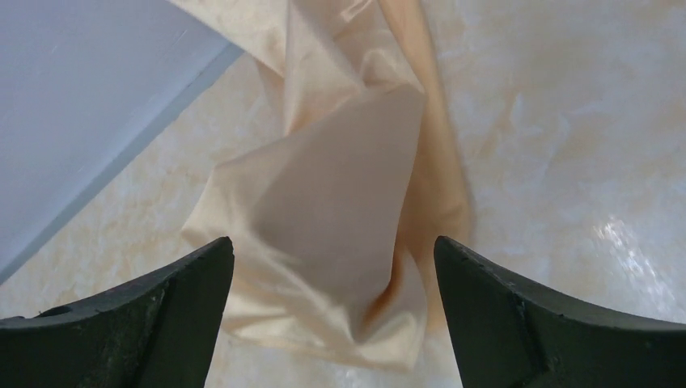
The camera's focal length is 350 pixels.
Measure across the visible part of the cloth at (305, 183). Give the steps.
Real size ≈ 14.5 cm
Edge pixels: (205, 188), (461, 177)
Apparent size = sqrt((461 - 205)^2 + (188 - 177)^2) = 256 px
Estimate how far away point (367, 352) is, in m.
0.189
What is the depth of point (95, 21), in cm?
24.4
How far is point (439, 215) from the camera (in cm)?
21.4
